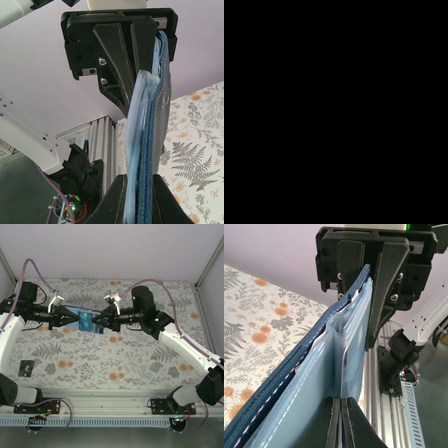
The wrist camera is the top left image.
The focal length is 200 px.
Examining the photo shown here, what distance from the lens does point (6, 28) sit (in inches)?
23.61

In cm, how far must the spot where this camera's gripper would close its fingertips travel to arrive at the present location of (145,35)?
10.9

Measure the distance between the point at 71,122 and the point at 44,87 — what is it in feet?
0.553

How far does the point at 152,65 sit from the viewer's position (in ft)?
0.446

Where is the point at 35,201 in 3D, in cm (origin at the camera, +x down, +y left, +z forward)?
(25.7, 22.0, 60.6)

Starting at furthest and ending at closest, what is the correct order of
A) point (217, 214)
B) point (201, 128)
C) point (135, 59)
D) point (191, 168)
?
point (201, 128) > point (191, 168) > point (217, 214) > point (135, 59)

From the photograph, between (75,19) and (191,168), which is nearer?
(75,19)

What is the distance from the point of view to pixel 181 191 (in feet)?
1.377

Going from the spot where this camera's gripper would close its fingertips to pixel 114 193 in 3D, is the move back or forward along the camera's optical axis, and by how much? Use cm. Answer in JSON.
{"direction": "back", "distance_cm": 2.0}

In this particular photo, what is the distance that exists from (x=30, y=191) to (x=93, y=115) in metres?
0.321

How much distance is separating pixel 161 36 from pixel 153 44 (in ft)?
0.054

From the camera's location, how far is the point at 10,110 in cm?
37.9

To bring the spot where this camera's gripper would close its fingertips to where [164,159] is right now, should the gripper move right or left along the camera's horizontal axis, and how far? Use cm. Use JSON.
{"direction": "right", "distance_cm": 12.1}

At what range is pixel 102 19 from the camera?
0.158 metres

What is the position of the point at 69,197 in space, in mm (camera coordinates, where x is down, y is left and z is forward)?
(218, 106, 527)

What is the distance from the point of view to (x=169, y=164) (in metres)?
0.485

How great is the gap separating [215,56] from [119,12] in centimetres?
56.4

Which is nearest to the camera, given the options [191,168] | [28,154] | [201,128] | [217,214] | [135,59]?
[135,59]

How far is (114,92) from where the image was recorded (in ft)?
0.565

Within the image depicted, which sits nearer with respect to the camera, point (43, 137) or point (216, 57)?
point (43, 137)

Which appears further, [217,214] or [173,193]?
[173,193]

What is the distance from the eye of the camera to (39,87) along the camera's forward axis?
0.709 m

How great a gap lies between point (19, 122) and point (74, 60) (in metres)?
0.249

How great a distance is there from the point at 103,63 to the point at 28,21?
51.8cm

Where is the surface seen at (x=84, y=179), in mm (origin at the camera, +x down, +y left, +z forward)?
(158, 63, 481)

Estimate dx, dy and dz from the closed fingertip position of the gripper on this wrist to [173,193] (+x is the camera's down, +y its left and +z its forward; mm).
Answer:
(145, -122, 331)

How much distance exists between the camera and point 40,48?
0.627m
